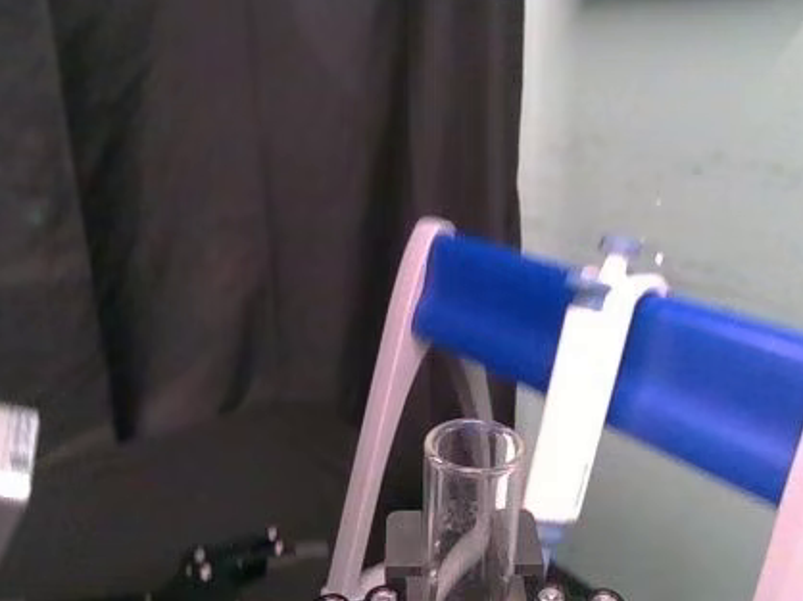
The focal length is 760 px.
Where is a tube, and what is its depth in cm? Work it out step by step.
Position in the image: (465, 442)
Endpoints: (428, 554), (514, 555)
Size in pixels = sqrt((514 - 428)**2 + (555 - 554)**2) = 86 px
Actual size ~ 1.6 cm
Depth = focal length * actual size / size in pixels = 760 * 1.6 / 86 = 14.1 cm
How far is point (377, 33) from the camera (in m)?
0.803
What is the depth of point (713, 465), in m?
0.325
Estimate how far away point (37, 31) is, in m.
0.625
